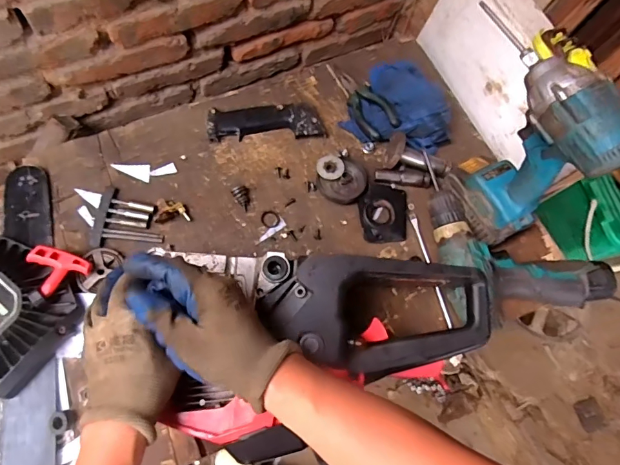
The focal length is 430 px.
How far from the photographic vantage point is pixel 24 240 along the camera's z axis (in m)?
0.536

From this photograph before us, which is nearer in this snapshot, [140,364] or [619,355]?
[140,364]

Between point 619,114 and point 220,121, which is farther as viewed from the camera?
point 220,121

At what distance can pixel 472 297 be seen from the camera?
1.608 ft

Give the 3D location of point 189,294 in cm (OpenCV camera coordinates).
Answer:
(-9.5, 4.9, 33.0)

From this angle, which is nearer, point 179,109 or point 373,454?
point 373,454

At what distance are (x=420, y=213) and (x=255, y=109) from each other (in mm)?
292

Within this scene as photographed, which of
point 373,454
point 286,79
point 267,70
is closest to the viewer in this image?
point 373,454

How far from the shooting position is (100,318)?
387 millimetres

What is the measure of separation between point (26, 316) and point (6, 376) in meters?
0.071

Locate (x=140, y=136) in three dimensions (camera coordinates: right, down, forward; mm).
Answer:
(-259, -148, 629)

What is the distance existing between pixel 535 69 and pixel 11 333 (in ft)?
2.106

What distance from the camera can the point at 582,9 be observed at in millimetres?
886

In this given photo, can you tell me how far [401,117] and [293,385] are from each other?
45.9 centimetres

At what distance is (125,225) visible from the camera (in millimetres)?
574

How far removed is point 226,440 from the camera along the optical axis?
397mm

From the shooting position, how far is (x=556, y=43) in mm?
633

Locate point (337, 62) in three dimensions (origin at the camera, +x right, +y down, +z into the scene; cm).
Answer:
(4.5, -28.7, 73.3)

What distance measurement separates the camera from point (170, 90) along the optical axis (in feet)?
2.786

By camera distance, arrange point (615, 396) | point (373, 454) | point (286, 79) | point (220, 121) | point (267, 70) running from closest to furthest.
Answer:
1. point (373, 454)
2. point (220, 121)
3. point (286, 79)
4. point (267, 70)
5. point (615, 396)

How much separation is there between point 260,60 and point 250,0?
0.159 m

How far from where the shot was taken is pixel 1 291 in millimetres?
472

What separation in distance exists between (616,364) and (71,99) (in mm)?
1687
